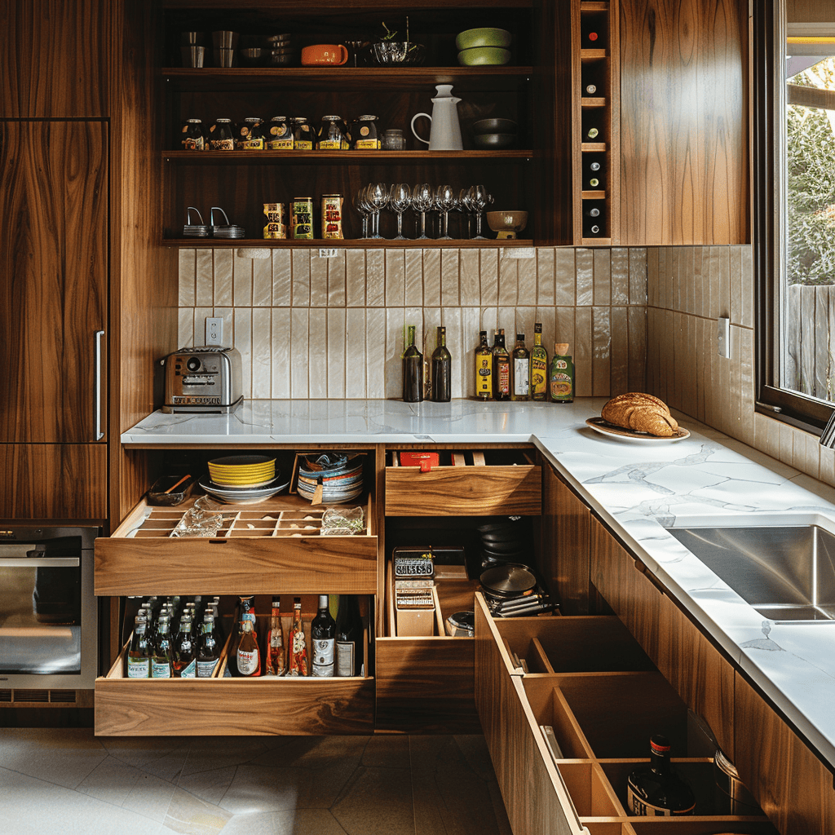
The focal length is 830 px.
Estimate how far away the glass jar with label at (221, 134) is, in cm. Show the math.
Endpoints: (221, 118), (221, 150)
Real size ≈ 11.1 cm
Size in the image = 150 - 118 = 32 px
Depth = focal length * real size / size in the image = 830 * 11.1 / 32 = 287.9 cm
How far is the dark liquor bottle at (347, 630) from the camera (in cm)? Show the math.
Endpoints: (349, 594), (349, 676)
Real size ≈ 24.3 cm
Size in the image = 676 - 594 = 82 px
Depth = focal length * real size / size in the image = 830 * 24.3 / 82 = 246.0 cm
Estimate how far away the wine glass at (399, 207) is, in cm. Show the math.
Endpoints: (400, 182), (400, 240)
Real size ≈ 19.6 cm
Size in the image = 240 - 182 = 58 px
Depth = focal length * real size / size in the image = 830 * 19.6 / 58 = 280.5 cm
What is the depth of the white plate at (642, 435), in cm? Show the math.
Endpoints: (585, 422), (689, 436)
Real size ≈ 29.7 cm
Size in the image = sqrt((689 - 585)^2 + (436 - 422)^2) = 105 px
Depth = focal length * real size / size in the image = 830 * 29.7 / 105 = 234.8 cm
